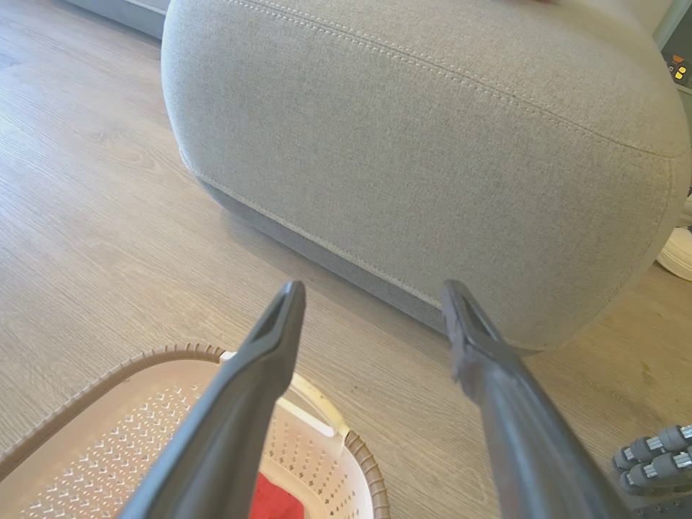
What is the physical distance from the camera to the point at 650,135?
0.236m

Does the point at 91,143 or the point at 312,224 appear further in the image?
the point at 91,143

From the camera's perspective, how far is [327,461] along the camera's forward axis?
0.288 metres

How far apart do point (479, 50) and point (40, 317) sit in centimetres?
57.2

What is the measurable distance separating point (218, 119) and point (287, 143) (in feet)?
0.311

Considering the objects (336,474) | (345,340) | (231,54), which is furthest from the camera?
(345,340)

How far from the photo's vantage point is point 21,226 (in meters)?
0.553

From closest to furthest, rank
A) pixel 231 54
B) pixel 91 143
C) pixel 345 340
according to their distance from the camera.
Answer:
pixel 231 54
pixel 345 340
pixel 91 143

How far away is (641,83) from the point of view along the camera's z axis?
0.262 m

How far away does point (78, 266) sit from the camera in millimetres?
520

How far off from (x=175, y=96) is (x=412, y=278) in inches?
13.69

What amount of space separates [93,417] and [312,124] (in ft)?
0.956

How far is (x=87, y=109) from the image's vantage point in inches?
30.56

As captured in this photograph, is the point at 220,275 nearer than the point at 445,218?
No

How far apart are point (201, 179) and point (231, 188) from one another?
2.48 inches

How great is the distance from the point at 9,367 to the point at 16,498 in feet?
0.795

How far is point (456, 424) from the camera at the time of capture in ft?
1.380

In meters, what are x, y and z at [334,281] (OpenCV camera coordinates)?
(-0.018, 0.034, 0.549)

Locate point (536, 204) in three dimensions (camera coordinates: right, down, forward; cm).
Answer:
(14.9, -4.3, 26.3)

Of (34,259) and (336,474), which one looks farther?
(34,259)

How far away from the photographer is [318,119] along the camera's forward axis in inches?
13.04

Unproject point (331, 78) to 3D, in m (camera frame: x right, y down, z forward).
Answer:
(-0.013, -0.158, 0.308)

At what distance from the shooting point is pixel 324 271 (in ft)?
1.841
